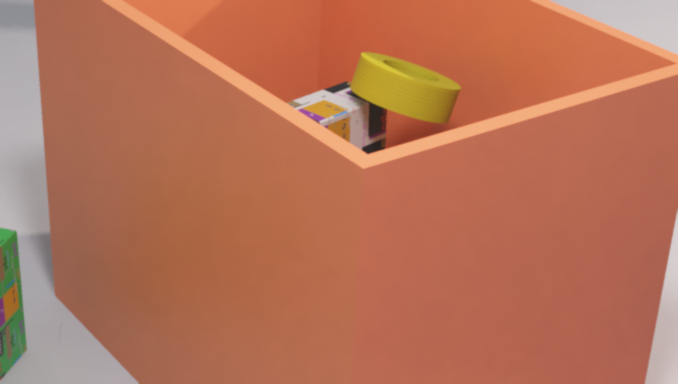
which of the point at (x=368, y=337) and the point at (x=412, y=78) does the camera see from farther away
Answer in JSON.
Answer:
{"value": "point at (x=412, y=78)"}
How far away does the point at (x=56, y=37) sit from the point where this was shot, in m? Answer in JSON.
Answer:
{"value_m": 0.705}
Which of the point at (x=475, y=314) and the point at (x=40, y=66) is the camera farther from? Answer in JSON.
Answer:
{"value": "point at (x=40, y=66)"}
The point at (x=587, y=72) — depth, in m? Answer in JSON.
Answer:
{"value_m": 0.653}
Give me the direct distance from the point at (x=475, y=314) to the point at (x=56, y=37). I need it in m. Answer in JSON.
Answer:
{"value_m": 0.286}
